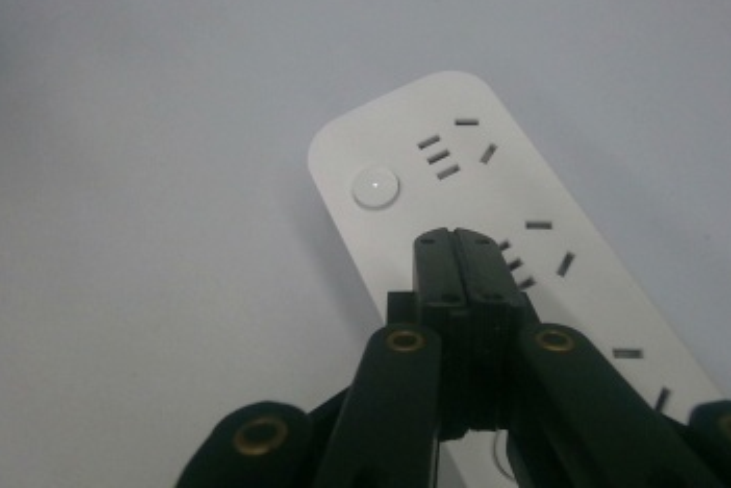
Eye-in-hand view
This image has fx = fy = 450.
For my lab report, what is the width of the round button?
0.6 in
Estimate the distance between the camera and the power strip.
4.8 in
